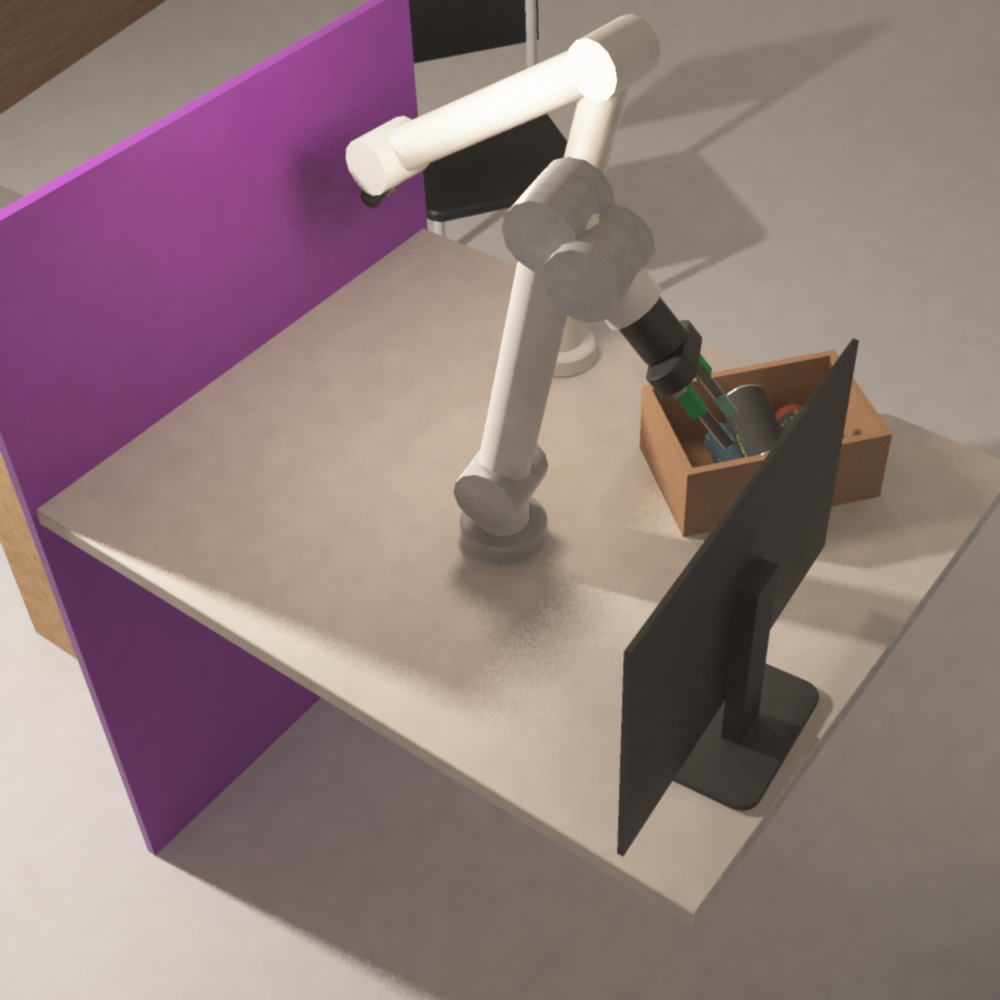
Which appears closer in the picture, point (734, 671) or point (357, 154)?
point (734, 671)

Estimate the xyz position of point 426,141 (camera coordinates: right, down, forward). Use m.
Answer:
(-0.105, -0.511, 2.058)

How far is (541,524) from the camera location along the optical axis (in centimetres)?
202.9

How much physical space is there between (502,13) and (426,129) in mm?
1760

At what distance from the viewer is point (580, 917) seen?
263.5 centimetres

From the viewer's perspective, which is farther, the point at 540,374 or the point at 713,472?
the point at 713,472

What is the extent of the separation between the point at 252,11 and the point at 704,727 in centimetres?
443.0

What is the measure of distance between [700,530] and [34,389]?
3.163 ft

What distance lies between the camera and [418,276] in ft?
8.334

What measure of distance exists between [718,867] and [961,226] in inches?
119.12

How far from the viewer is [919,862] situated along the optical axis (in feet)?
8.829

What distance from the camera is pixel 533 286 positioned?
66.48 inches

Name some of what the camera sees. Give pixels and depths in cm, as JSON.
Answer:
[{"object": "monitor", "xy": [731, 631], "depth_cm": 164.8}]

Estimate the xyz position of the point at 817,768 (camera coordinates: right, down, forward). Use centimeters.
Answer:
(62.7, 53.0, 285.2)

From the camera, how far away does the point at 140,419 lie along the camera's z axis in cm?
224.5

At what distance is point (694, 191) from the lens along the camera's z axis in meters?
4.397

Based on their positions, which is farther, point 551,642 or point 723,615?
point 551,642

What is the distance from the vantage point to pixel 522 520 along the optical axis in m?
2.013
